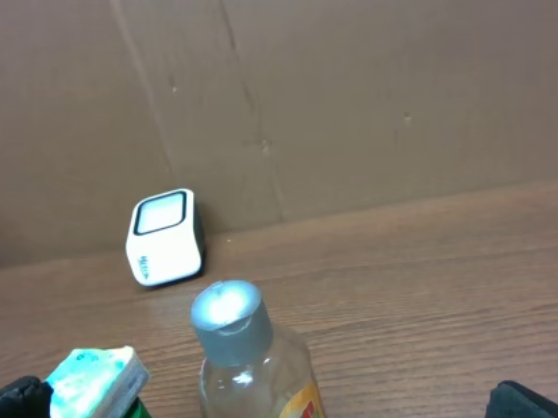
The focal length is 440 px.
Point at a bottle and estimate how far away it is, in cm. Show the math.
Position in the image: (262, 409)
Endpoints: (202, 406), (312, 374)
Size in the image = sqrt((312 - 202)**2 + (406 - 374)**2) = 115 px
Physical size ~ 5.1 cm
Distance from the camera = focal length * physical size / size in the image = 440 * 5.1 / 115 = 19.5 cm
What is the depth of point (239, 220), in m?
0.675
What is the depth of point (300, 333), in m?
0.412
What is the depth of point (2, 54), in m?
0.620
